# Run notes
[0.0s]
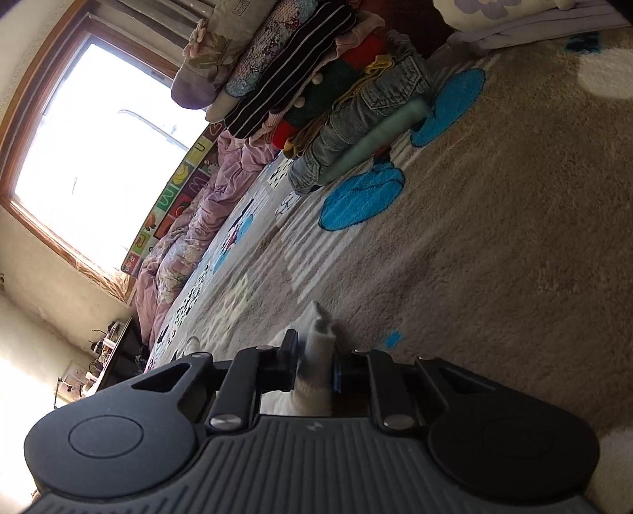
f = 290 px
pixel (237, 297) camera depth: 16 in
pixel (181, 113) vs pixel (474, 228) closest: pixel (474, 228)
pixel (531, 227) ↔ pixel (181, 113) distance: 76 in
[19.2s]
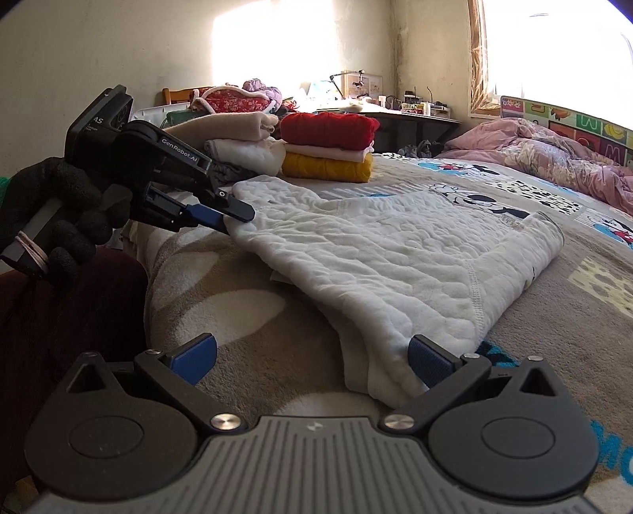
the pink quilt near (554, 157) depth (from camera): 37 in
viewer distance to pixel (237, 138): 20 in
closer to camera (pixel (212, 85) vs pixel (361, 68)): pixel (212, 85)
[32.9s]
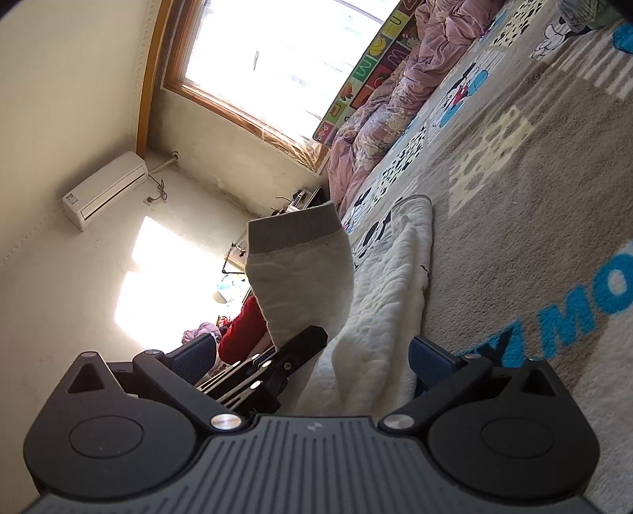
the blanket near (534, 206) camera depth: 6 in
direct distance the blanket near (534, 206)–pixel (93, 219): 100 in
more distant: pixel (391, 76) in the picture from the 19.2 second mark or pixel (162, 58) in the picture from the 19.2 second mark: pixel (391, 76) in the picture from the 19.2 second mark
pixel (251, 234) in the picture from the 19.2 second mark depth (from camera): 10 in
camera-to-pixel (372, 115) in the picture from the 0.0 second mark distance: 10 in
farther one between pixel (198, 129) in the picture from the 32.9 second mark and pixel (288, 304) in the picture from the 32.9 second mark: pixel (198, 129) in the picture from the 32.9 second mark
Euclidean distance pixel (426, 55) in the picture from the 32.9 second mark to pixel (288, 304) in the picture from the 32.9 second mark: 55 in
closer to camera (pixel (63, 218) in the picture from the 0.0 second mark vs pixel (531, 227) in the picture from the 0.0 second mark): pixel (531, 227) in the picture from the 0.0 second mark
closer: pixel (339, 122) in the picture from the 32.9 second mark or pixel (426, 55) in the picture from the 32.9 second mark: pixel (426, 55) in the picture from the 32.9 second mark
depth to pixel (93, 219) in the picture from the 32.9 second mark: 72 in
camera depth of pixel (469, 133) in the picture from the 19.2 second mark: 56 in
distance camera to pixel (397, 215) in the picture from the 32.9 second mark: 14 in
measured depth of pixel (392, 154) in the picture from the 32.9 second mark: 44 in
